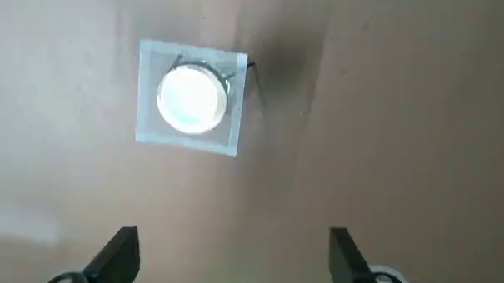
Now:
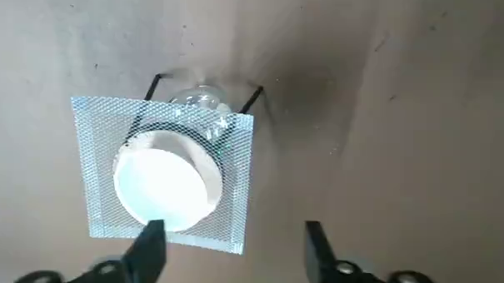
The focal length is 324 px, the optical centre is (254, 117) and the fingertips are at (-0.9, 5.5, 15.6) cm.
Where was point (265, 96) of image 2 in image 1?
[256, 71]
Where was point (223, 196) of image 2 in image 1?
[225, 112]
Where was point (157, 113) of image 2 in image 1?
[191, 55]
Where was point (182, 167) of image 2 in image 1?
[205, 84]
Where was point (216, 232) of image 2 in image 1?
[218, 138]
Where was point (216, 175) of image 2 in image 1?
[223, 94]
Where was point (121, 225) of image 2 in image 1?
[157, 132]
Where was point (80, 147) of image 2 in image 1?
[140, 75]
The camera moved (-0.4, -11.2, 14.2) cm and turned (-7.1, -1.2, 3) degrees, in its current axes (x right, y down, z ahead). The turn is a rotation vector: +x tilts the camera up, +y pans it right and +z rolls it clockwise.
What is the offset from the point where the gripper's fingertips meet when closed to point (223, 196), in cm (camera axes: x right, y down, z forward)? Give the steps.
Match in image 1: (225, 112)
Lens distortion: small
Corrected for the turn = (225, 112) rotated by (7.1, 1.2, -3) degrees = (230, 73)
Shift in y = 73 - 196 = -123 px
Pixels from centre = 73 - 117 = -44 px
Depth = (focal length * move down - pixels from centre * move ahead) / shift = (324 * (-11.2) - (-44) * 14.2) / (-123) = (-3628.8 - (-624.8)) / (-123) = -3004 / (-123) = 24.4 cm
Right of the camera = (x - centre x) * depth / focal length = (223 - 254) * 24.4 / 324 = -2.3 cm
Down from the camera = (y - centre y) * depth / focal length = (196 - 117) * 24.4 / 324 = 5.9 cm
Offset = (right, down, depth) - fingertips = (-2.3, 5.9, 24.4) - (-0.9, 5.5, 15.6) = (-1.4, 0.4, 8.8) cm
Between the fingers? no
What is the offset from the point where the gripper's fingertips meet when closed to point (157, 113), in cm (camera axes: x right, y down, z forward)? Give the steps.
Match in image 1: (191, 55)
Lens distortion: small
Corrected for the turn = (191, 55) rotated by (7.1, 1.2, -3) degrees = (192, 16)
Shift in y = 16 - 113 = -97 px
Pixels from centre = 16 - 117 = -101 px
Depth = (focal length * move down - pixels from centre * move ahead) / shift = (324 * (-11.2) - (-101) * 14.2) / (-97) = (-3628.8 - (-1434.2)) / (-97) = -2194.6 / (-97) = 22.6 cm
Right of the camera = (x - centre x) * depth / focal length = (157 - 254) * 22.6 / 324 = -6.8 cm
Down from the camera = (y - centre y) * depth / focal length = (113 - 117) * 22.6 / 324 = -0.3 cm
Offset = (right, down, depth) - fingertips = (-6.8, -0.3, 22.6) - (-0.9, 5.5, 15.6) = (-5.9, -5.8, 7.0) cm
Between the fingers? no
